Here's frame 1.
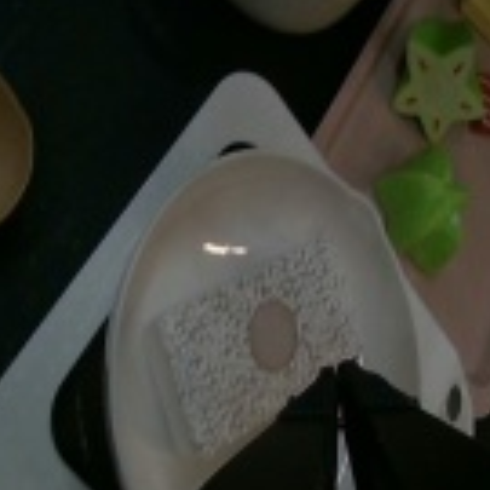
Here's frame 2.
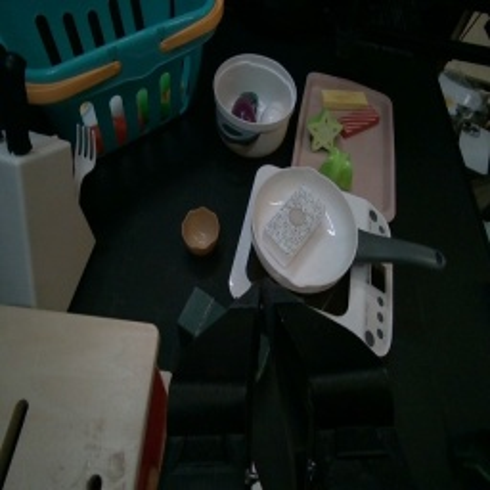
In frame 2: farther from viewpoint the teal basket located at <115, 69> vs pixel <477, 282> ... pixel <477, 282>
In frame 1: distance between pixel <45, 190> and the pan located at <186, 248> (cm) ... 7.6
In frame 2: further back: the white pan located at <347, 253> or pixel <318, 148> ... pixel <318, 148>
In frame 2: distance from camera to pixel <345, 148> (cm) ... 46.5
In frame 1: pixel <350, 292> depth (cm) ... 21.5
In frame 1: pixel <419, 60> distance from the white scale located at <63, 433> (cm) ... 23.1
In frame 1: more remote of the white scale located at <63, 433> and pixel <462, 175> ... pixel <462, 175>
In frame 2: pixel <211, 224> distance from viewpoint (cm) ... 36.1
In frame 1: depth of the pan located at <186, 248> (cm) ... 19.7
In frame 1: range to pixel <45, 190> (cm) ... 24.1
